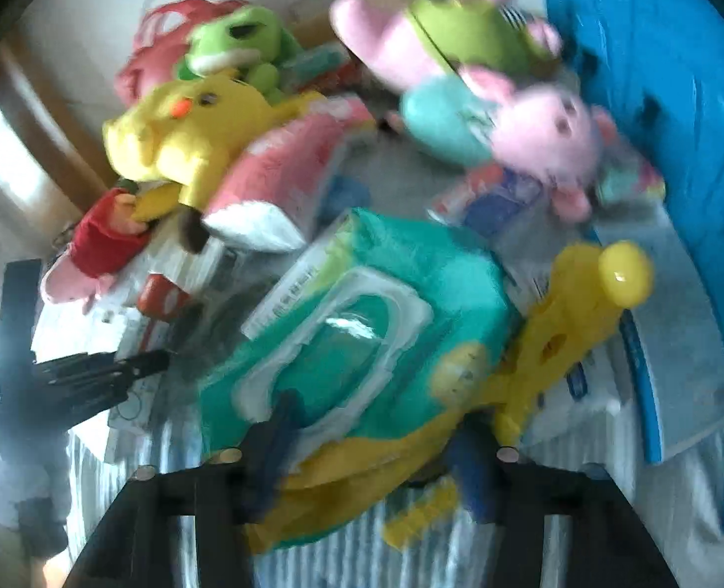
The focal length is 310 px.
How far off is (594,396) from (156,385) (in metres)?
0.316

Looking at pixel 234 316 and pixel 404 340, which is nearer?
pixel 404 340

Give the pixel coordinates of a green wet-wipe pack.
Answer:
(366,334)

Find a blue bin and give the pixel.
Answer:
[674, 125]

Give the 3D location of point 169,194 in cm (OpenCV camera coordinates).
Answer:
(-24.8, -13.2, 32.4)

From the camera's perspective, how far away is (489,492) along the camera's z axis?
62 mm

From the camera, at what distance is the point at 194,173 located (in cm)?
23.6

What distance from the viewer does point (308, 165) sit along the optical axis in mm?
212

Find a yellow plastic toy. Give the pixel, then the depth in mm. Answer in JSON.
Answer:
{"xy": [575, 324], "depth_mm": 115}

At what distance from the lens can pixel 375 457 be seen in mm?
96

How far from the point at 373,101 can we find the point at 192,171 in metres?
0.225

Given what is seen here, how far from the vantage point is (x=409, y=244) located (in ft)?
0.472

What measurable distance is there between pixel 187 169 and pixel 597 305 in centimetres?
33.6

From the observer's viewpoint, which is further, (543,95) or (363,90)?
(363,90)

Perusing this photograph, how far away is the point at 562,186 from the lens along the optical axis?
176 millimetres

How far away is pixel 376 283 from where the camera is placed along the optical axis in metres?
0.136

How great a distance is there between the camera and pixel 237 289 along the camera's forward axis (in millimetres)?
216

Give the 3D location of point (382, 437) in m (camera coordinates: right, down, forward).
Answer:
(0.007, 0.051, 0.101)

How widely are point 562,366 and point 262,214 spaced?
0.659 feet

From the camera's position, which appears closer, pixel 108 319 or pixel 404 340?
pixel 404 340
